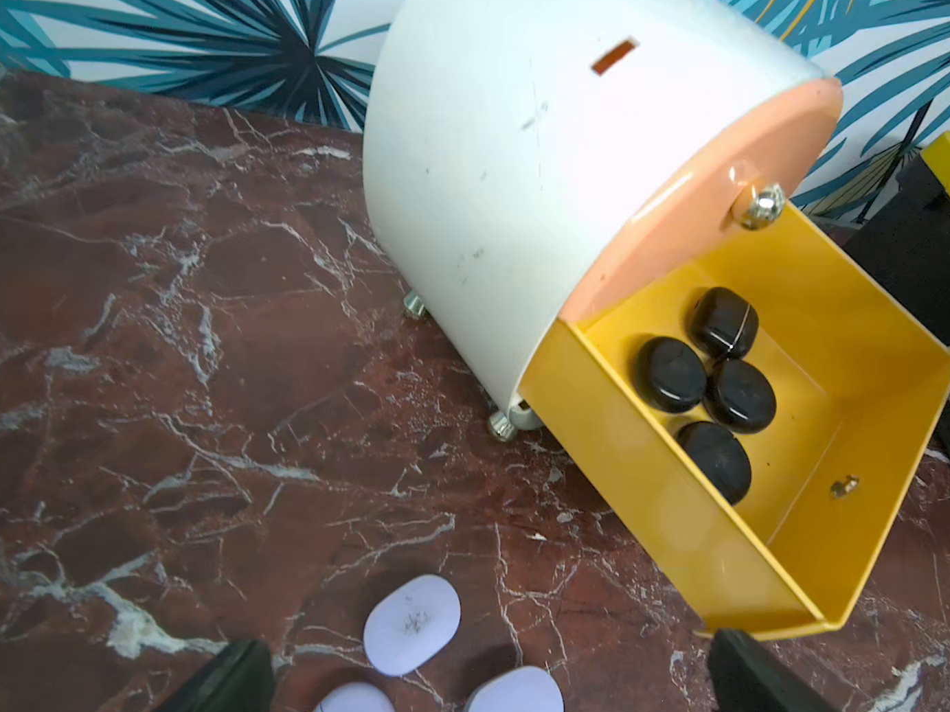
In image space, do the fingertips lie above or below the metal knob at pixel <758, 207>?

below

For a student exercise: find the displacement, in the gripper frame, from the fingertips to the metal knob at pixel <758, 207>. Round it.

right 5 inches, up 2 inches, forward 7 inches

